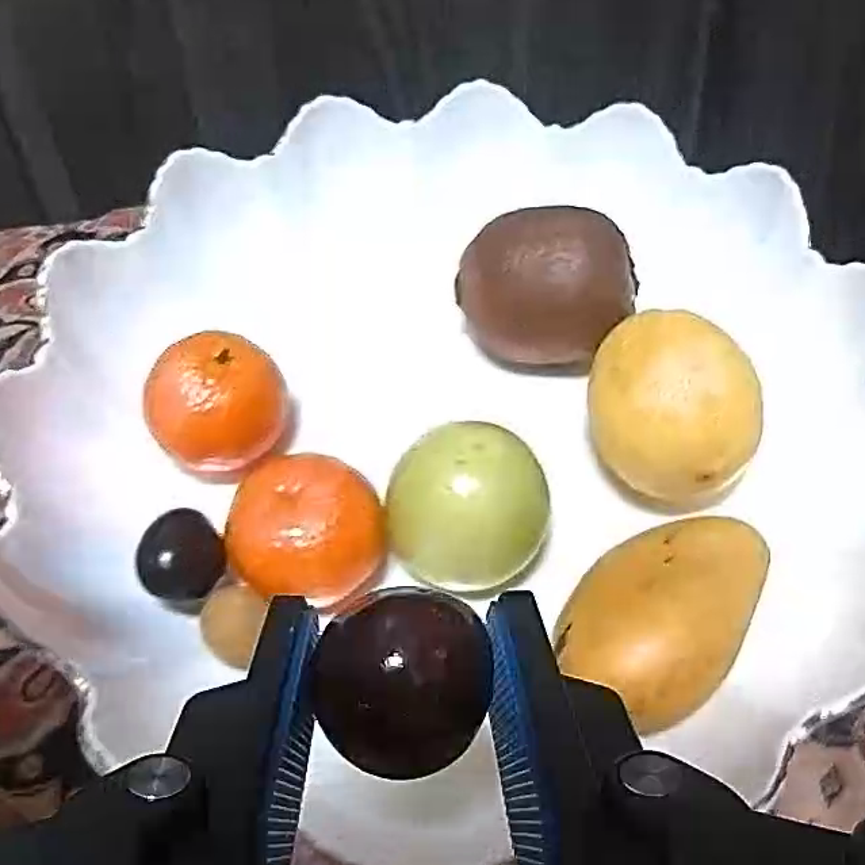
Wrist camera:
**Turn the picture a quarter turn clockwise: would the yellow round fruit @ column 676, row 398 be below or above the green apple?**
Below.

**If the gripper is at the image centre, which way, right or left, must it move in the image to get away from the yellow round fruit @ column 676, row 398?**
Left.

